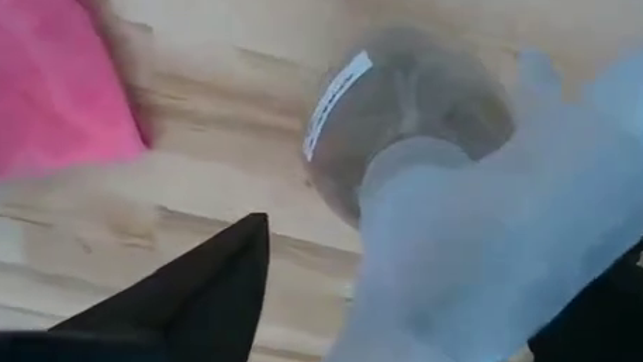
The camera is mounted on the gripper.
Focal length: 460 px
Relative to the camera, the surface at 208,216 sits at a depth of 0.361 metres.
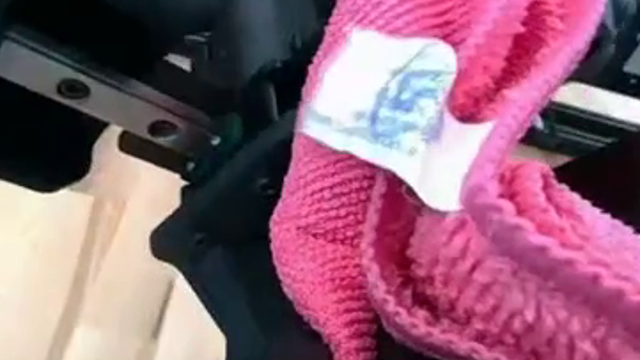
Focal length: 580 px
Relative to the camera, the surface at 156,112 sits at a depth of 0.121 metres.
